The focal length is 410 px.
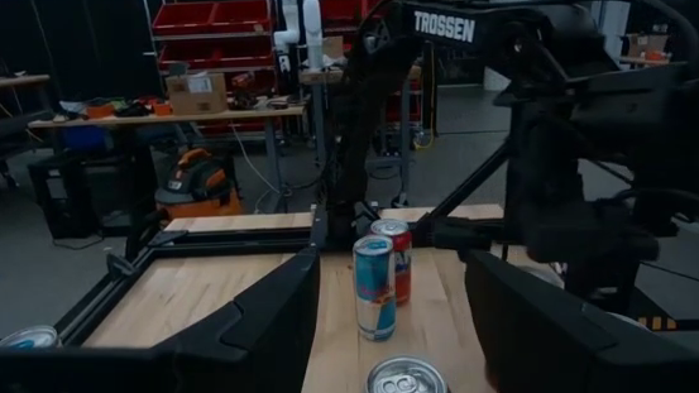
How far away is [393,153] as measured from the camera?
3474 mm

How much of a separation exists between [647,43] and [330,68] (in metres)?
3.380

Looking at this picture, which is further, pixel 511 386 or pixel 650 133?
pixel 650 133

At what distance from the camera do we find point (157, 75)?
3.658 meters

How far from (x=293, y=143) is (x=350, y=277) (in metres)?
3.162

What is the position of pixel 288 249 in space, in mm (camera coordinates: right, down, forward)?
(-116, 102, 789)

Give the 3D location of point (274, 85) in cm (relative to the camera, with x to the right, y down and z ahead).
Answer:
(-57.9, -86.6, 320.8)

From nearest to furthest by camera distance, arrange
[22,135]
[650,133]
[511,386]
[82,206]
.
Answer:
1. [511,386]
2. [650,133]
3. [82,206]
4. [22,135]

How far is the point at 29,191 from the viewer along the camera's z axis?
361.6 cm

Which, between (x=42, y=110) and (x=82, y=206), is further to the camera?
(x=42, y=110)

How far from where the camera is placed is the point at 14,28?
139.31 inches

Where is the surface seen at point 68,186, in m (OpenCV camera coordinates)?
(-1.820, -0.065, 2.677)

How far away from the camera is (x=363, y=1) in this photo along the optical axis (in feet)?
11.693

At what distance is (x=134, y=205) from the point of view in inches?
108.05

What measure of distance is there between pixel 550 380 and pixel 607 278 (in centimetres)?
33.9

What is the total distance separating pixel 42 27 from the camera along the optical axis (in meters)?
3.543

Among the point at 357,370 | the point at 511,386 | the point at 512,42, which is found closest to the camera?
the point at 511,386

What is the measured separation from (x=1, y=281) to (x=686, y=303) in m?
3.527

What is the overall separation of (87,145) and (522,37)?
3.262m

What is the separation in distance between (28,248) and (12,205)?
99.8 centimetres

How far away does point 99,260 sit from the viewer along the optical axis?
248.0 cm

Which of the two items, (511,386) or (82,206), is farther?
(82,206)

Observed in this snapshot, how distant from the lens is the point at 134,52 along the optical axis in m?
3.607
